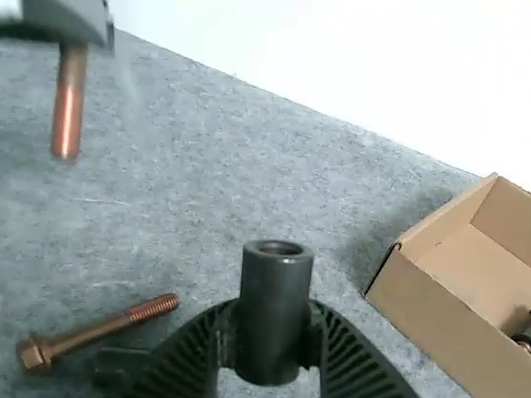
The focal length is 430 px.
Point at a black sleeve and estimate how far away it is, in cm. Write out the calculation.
Pixel: (275, 303)
Opposite edges: (262, 385), (280, 240)
Size in the image = sqrt((280 - 262)**2 + (385 - 240)**2) = 146 px
Physical size ~ 3.8 cm
Depth = focal length * physical size / size in the image = 430 * 3.8 / 146 = 11.2 cm
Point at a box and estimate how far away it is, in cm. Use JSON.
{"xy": [453, 313], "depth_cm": 22.8}
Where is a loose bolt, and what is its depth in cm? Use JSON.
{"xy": [97, 331], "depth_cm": 20.1}
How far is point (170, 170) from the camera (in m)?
0.32
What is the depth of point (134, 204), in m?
0.28
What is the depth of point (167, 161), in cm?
32.3
